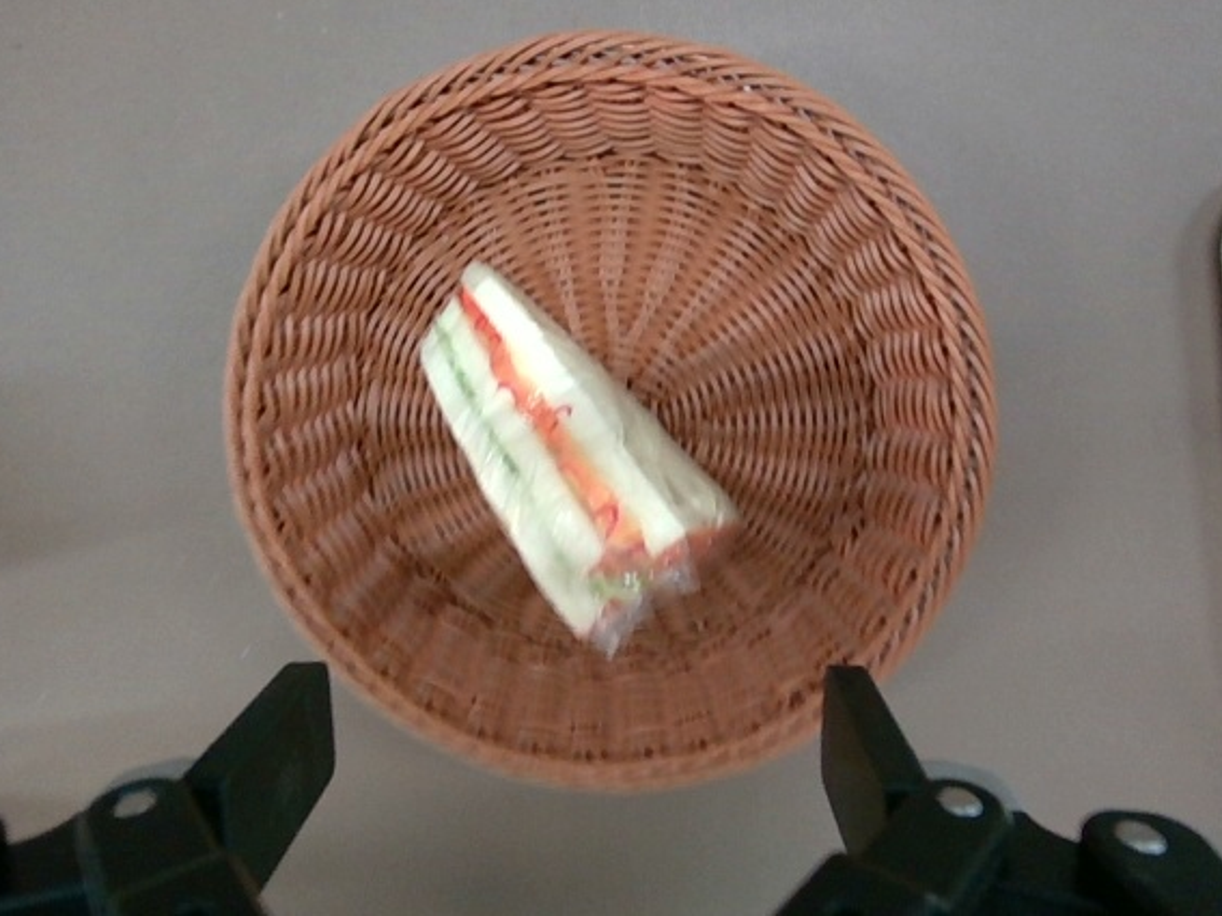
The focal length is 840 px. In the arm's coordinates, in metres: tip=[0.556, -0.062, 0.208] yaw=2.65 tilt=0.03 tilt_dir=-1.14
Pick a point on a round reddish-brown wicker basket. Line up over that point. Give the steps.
Round reddish-brown wicker basket: at (856, 270)
Spot straight below the gripper: (610, 541)
Error right in the image ≈ 0.093 m
Error up in the image ≈ 0.080 m
Image right, in the arm's axes = (cos(yaw), sin(yaw)) = (cos(2.65), sin(2.65)) = (-0.882, 0.472)
Image up, in the arm's axes = (-sin(yaw), cos(yaw)) = (-0.472, -0.882)
Move = error right × image right + error up × image up = 0.093 × (-0.882, 0.472) + 0.080 × (-0.472, -0.882) = (-0.120, -0.027) m
Target = tip + move = (0.556, -0.062) + (-0.120, -0.027) = (0.436, -0.089) m
Distance to move = √((-0.120)² + (-0.027)²) = 0.123 m
Lined up before moving (within 0.02 m)? 0.123 ≥ 0.02, so no
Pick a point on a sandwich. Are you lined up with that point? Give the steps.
Sandwich: at (565, 453)
Spot straight below the gripper: (610, 541)
Error right in the image ≈ -0.015 m
Error up in the image ≈ 0.022 m
Image right, in the arm's axes = (cos(yaw), sin(yaw)) = (cos(2.65), sin(2.65)) = (-0.882, 0.472)
Image up, in the arm's axes = (-sin(yaw), cos(yaw)) = (-0.472, -0.882)
Move = error right × image right + error up × image up = -0.015 × (-0.882, 0.472) + 0.022 × (-0.472, -0.882) = (0.003, -0.026) m
Target = tip + move = (0.556, -0.062) + (0.003, -0.026) = (0.559, -0.088) m
Distance to move = √(0.003² + (-0.026)²) = 0.026 m
Lined up (within 0.02 m)? 0.026 ≥ 0.02, so no
